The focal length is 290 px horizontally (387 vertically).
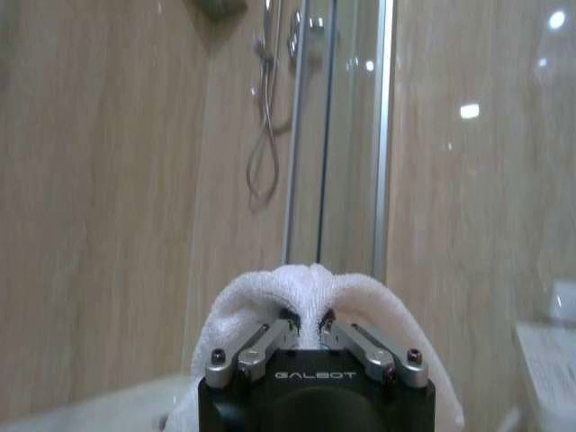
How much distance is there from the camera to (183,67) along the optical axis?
1.266 m

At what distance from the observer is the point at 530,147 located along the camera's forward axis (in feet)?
2.323

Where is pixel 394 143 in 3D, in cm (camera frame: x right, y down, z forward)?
(31.5, -17.3, 88.8)

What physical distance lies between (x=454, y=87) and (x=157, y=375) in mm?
1298

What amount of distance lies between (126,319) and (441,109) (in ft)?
3.853

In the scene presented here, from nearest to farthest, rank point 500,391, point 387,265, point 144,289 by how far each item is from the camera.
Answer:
point 500,391, point 387,265, point 144,289

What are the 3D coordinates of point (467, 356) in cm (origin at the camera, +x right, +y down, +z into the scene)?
(44.3, 25.7, 72.9)

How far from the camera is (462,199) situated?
77.7 centimetres

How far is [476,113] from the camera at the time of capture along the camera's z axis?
0.783m

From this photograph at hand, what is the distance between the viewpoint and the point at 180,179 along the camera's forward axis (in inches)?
49.98

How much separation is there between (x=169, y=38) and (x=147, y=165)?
1.353 ft

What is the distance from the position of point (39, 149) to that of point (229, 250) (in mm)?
629

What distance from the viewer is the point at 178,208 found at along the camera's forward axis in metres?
1.263

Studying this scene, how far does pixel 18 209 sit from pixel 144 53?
1.919 ft

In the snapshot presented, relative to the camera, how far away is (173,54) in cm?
122.8

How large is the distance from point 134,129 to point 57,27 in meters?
0.304

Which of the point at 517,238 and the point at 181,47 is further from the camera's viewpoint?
the point at 181,47

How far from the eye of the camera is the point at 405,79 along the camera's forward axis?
35.27 inches

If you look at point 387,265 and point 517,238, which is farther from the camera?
point 387,265

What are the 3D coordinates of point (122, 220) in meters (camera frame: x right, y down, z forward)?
(-0.603, 0.001, 1.058)

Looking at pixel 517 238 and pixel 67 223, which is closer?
pixel 517 238

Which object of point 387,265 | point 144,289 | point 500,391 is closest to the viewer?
point 500,391

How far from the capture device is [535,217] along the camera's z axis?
27.03 inches
